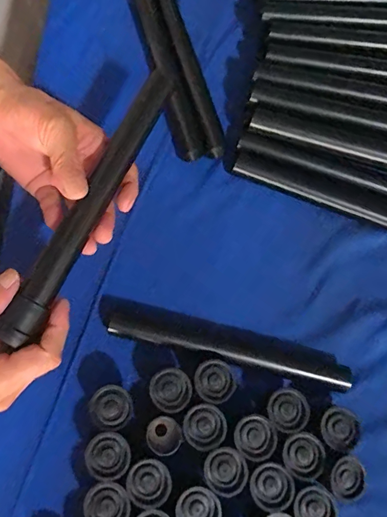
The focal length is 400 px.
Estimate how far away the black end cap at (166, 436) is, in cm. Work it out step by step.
Endpoints: (163, 415), (163, 456)
True size ≈ 3.4 cm
Apparent size = 456 − 415 = 41 px
Distance from the camera = focal length × true size ÷ apparent size = 400 × 3.4 ÷ 41 = 33.2 cm
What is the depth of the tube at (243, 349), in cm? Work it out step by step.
Endpoints: (110, 314), (350, 373)
True size ≈ 22.8 cm
Apparent size = √((350 − 110)² + (373 − 314)²) = 247 px
Distance from the camera = focal length × true size ÷ apparent size = 400 × 22.8 ÷ 247 = 36.9 cm
